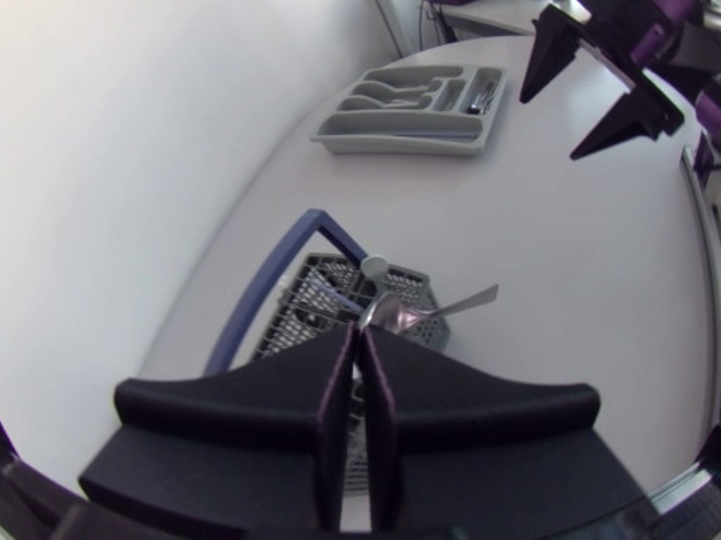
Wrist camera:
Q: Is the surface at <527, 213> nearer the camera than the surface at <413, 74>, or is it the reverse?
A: surface at <527, 213>
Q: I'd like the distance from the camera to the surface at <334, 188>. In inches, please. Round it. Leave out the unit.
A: 25
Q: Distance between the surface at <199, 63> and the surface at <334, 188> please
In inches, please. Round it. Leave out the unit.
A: 17
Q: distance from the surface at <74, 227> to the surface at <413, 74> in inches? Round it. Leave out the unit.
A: 31
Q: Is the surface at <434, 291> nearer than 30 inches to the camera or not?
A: Yep.
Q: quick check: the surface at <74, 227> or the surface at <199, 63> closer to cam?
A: surface at <74, 227>
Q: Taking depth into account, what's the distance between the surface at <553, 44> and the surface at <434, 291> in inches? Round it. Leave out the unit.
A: 12
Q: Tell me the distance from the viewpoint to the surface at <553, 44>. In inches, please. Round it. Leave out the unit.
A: 8
